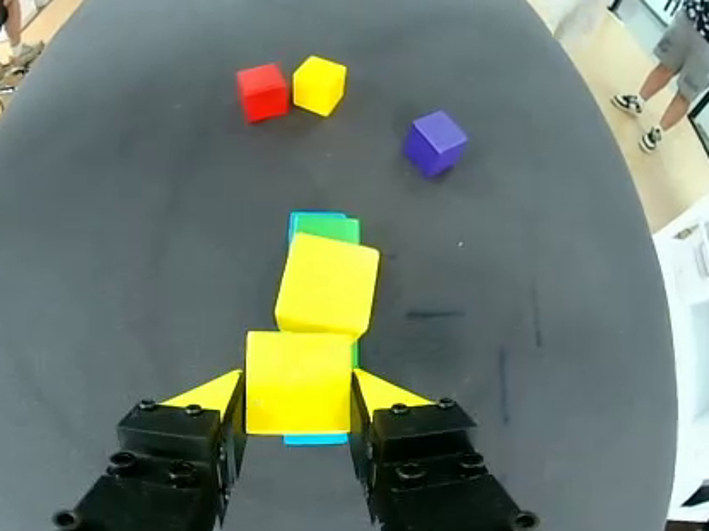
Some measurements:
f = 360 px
**Question:** Which of these two is further from the camera: the spot at (x=506, y=516), the spot at (x=14, y=323)? Return JSON.
**Answer:** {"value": "spot at (x=14, y=323)"}

**Question:** Which of these two is further from the camera: the spot at (x=9, y=192), the spot at (x=518, y=12)? Return JSON.
**Answer:** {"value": "spot at (x=518, y=12)"}

**Question:** Which of these two is further from the camera: the spot at (x=463, y=93), the spot at (x=149, y=219)? Return JSON.
**Answer:** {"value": "spot at (x=463, y=93)"}

**Question:** Please report the distance between the lens and the spot at (x=234, y=176). In mm, please. Return JSON.
**Answer:** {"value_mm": 227}

**Question:** I want to know how far the spot at (x=14, y=323) is from the spot at (x=9, y=192). In mm, please. Return JSON.
**Answer:** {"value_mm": 126}

**Question:** Not the pixel distance, the real one: how far is the spot at (x=234, y=176) from the spot at (x=463, y=93)? In mm, please. Return JSON.
**Answer:** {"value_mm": 211}

**Question:** Not the pixel distance, the real one: how far is the spot at (x=506, y=516) from the spot at (x=518, y=12)? In mm, please. Return JSON.
**Answer:** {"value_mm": 564}

